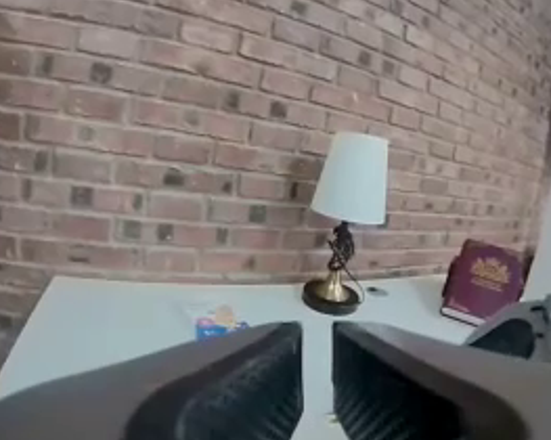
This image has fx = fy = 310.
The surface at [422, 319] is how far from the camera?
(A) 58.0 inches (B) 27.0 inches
B

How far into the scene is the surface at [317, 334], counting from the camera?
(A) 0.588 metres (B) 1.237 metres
A

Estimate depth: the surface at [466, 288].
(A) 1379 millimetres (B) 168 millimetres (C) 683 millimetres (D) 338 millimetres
C

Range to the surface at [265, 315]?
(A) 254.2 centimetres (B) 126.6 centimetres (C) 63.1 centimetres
C

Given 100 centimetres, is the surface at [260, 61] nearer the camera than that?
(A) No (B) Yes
B

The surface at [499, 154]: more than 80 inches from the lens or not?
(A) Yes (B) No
B

